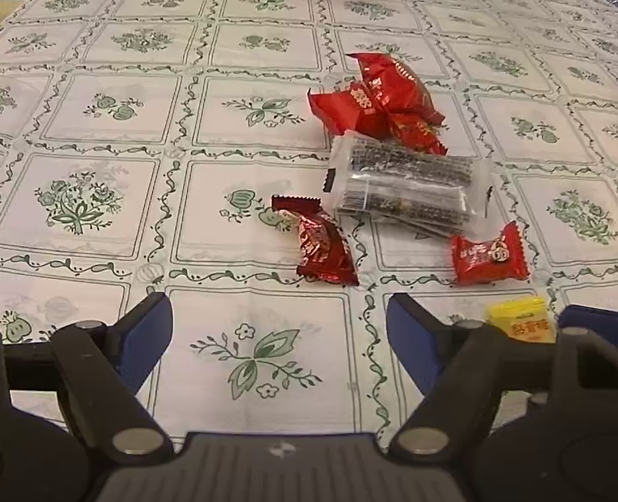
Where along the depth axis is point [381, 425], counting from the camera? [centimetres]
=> About 19 cm from the camera.
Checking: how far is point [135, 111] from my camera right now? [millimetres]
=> I'd estimate 304 mm.
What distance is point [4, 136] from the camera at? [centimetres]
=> Roughly 27 cm from the viewpoint.
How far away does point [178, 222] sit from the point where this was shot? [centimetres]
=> 25 cm, roughly.
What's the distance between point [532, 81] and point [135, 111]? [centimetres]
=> Looks like 33 cm.
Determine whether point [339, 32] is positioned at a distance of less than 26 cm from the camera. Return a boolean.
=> False
